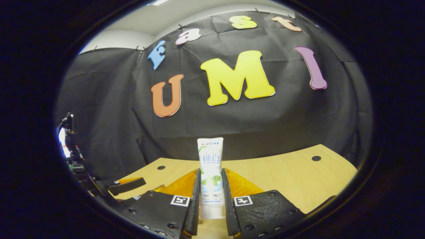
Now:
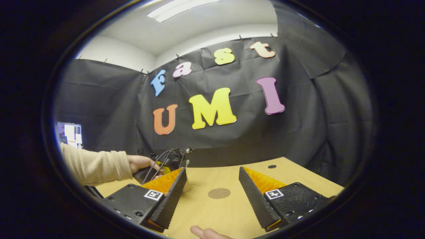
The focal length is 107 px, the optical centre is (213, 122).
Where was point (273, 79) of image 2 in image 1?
[311, 51]
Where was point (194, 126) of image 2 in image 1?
[210, 102]
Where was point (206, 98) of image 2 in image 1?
[227, 63]
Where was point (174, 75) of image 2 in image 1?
[177, 42]
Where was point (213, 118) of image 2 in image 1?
[240, 89]
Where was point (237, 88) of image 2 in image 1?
[269, 52]
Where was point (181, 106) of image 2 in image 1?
[188, 76]
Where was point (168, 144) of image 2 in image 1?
[174, 130]
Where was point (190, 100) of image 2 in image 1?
[202, 66]
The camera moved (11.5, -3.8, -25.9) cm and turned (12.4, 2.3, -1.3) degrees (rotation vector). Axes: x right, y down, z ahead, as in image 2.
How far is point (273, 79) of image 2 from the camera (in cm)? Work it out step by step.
Match in image 1: (311, 51)
Lens distortion: too large to triangulate
Estimated depth ≈ 62.1 cm
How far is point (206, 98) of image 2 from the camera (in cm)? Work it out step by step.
Match in image 1: (227, 63)
Lens distortion: too large to triangulate
Estimated depth ≈ 82.4 cm
